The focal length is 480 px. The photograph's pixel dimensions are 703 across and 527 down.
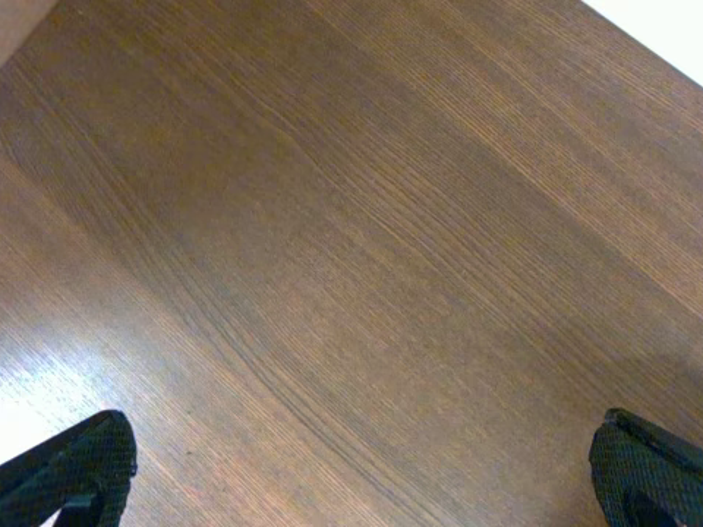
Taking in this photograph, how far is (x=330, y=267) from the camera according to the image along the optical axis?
1.295 feet

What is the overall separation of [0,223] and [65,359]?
0.139 m

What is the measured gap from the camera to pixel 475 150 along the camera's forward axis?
389 millimetres

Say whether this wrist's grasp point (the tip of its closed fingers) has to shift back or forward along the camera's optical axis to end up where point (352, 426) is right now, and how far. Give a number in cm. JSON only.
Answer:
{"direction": "forward", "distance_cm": 28.4}

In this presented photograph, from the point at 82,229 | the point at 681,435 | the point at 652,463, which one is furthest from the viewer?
the point at 82,229

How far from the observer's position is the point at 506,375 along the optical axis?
1.206 feet

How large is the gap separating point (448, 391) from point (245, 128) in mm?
280

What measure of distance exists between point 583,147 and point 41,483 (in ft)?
1.333

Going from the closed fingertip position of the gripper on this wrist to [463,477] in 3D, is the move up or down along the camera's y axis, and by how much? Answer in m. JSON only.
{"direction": "down", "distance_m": 0.133}

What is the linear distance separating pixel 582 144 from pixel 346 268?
0.218 m

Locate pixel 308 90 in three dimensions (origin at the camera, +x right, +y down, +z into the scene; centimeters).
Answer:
(-3.7, -15.0, 41.4)

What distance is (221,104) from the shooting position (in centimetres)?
42.3

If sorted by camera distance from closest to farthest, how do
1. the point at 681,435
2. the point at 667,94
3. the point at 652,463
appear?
the point at 652,463 < the point at 681,435 < the point at 667,94

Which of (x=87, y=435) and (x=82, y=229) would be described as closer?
(x=87, y=435)

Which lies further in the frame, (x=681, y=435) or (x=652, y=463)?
(x=681, y=435)

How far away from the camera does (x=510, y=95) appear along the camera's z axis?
1.278 ft

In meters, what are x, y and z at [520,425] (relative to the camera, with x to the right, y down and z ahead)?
(0.132, 0.126, 0.362)

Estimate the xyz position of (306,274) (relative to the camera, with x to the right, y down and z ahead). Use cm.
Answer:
(-3.6, 0.9, 39.7)

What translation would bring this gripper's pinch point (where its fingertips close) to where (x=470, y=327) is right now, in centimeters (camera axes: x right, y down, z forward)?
(9.2, 1.7, 28.0)

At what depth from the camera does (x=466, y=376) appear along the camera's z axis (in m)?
0.371

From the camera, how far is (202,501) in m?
0.389

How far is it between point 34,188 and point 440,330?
380 millimetres

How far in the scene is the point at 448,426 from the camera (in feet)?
1.211

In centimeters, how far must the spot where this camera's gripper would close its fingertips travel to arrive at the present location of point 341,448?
30.5

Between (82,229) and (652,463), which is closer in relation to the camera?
(652,463)

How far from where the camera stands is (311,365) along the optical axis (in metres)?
0.389

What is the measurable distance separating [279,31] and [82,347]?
12.74 inches
